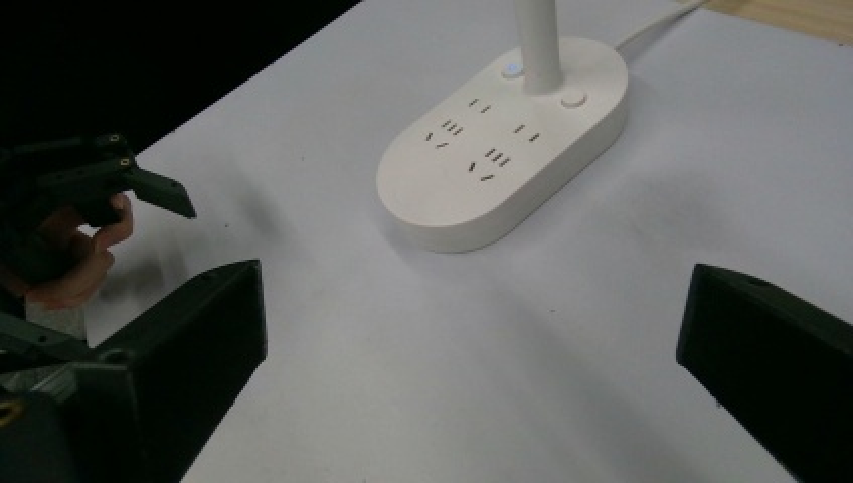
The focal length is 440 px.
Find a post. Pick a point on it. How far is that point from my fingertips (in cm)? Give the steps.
Where the fingertips would meet: pixel (460, 275), depth ≈ 11.2 cm
Post: pixel (538, 41), depth ≈ 24.7 cm
Ahead = object depth - fingertip depth = 24.7 - 11.2 = 13.5 cm
Right of the fingertips ≈ 5.5 cm
Down from the fingertips ≈ -12.3 cm
Total distance = √(ahead² + right² + down²) = √(13.5² + 5.5² + (-12.3)²) = 19.1 cm
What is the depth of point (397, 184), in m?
0.273
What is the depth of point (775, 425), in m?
0.072
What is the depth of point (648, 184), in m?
0.250
